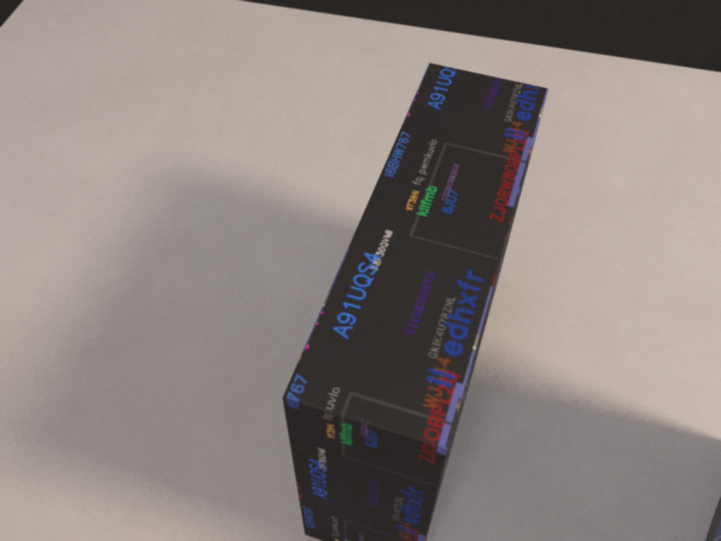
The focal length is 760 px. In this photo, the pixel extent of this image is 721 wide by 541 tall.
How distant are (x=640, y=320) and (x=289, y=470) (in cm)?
23.4

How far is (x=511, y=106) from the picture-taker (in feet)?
1.176

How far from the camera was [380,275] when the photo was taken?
0.981 ft

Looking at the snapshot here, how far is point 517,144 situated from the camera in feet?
1.126

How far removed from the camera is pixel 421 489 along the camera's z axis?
29.3cm

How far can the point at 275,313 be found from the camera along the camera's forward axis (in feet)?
1.553

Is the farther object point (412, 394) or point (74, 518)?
point (74, 518)

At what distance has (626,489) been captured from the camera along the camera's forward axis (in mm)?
407

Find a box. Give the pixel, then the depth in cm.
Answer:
(410, 311), 28.9 cm

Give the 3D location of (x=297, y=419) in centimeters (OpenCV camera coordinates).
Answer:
(-2.3, 5.5, 27.9)

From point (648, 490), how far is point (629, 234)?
0.179 m

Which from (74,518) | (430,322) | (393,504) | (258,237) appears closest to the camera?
(430,322)

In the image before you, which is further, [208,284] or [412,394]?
[208,284]

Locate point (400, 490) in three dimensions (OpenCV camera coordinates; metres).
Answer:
(0.016, 0.087, 0.300)

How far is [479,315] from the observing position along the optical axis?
0.945 feet

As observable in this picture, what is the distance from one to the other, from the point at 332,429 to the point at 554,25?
6.108 feet

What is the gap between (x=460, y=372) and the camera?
27.3 centimetres

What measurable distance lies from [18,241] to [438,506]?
323 mm
